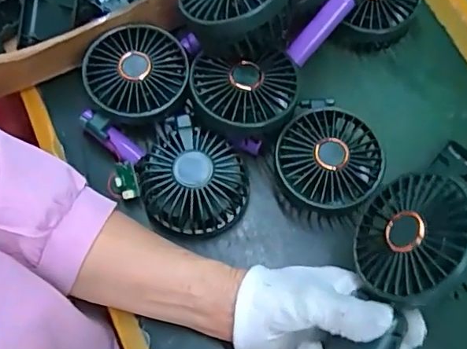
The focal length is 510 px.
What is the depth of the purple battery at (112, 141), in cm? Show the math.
Edge pixels: (81, 115), (140, 161)
Physical span ≈ 6.4 cm
Span in the image = √((140 − 81)² + (161 − 115)²) = 75 px
Depth = focal length × physical span ÷ span in the image = 510 × 6.4 ÷ 75 = 43.5 cm
